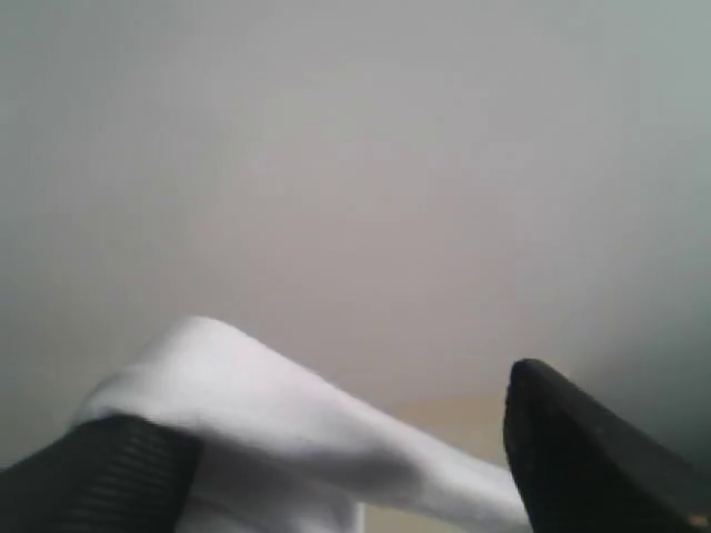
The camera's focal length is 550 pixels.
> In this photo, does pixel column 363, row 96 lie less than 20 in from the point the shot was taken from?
yes
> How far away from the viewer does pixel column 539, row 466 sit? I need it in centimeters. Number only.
10.2
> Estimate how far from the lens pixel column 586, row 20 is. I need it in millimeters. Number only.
385
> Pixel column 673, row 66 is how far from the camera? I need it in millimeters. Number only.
423
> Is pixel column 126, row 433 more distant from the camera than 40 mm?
yes
